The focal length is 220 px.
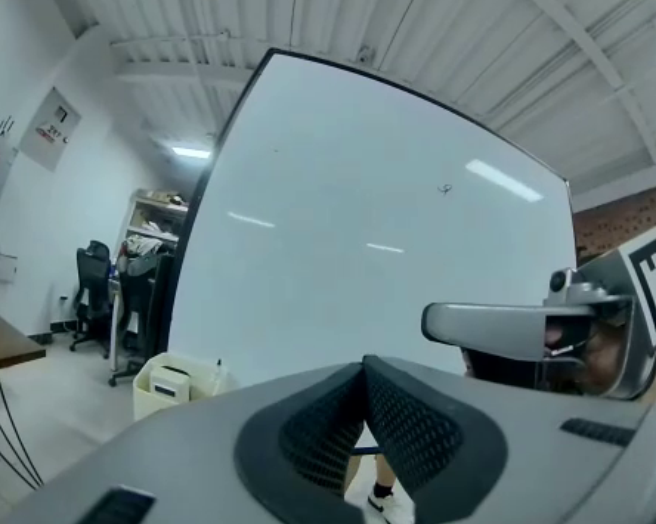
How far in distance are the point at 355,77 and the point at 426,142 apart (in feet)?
0.79

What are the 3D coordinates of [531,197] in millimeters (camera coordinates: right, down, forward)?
(623, -202, 505)

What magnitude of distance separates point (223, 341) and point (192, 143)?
2.86 m

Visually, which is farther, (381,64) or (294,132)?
(381,64)

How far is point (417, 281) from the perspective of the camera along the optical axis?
0.41 m

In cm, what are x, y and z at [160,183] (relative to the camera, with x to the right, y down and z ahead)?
(-246.0, -109.5, 281.8)

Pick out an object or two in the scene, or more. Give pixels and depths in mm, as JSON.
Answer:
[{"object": "board", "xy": [330, 275], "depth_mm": 385}]

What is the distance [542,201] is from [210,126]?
3060 mm

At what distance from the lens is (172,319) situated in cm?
33.9

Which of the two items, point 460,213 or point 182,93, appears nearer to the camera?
point 460,213

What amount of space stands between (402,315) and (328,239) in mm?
198

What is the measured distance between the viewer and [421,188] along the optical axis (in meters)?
0.44

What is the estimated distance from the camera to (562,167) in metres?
1.53

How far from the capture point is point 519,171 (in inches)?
19.98

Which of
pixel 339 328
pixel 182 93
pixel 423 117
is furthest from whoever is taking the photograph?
pixel 182 93

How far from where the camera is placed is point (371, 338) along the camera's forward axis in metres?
0.38

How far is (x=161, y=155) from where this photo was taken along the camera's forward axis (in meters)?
2.68

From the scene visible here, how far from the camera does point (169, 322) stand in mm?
336
